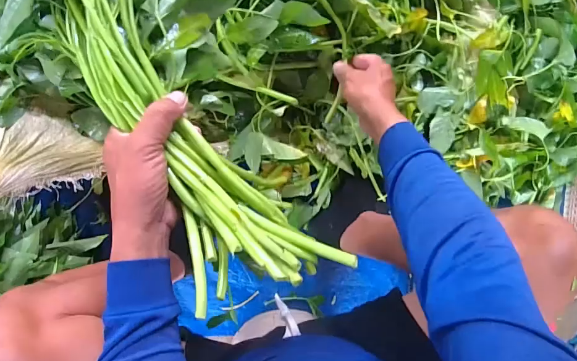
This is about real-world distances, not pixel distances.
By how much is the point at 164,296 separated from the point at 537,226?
0.399 meters

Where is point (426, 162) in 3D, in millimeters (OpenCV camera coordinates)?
(158, -22, 415)

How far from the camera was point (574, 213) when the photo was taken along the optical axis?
88.4 centimetres

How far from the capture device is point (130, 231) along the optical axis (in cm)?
31.9

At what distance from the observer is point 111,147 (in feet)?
1.084

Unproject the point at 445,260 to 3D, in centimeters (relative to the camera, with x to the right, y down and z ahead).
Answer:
(15.3, 7.5, 34.2)

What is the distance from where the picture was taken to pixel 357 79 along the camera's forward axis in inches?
19.97

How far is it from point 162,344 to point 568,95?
2.507 ft

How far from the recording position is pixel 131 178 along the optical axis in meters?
0.315

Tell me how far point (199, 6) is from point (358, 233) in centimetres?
42.6

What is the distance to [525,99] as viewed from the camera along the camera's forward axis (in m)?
0.633

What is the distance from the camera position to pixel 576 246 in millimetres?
328

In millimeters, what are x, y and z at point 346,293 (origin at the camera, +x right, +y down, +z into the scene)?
(125, 240, 781)

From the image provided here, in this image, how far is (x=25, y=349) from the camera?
262 mm

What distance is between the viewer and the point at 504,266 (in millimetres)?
301
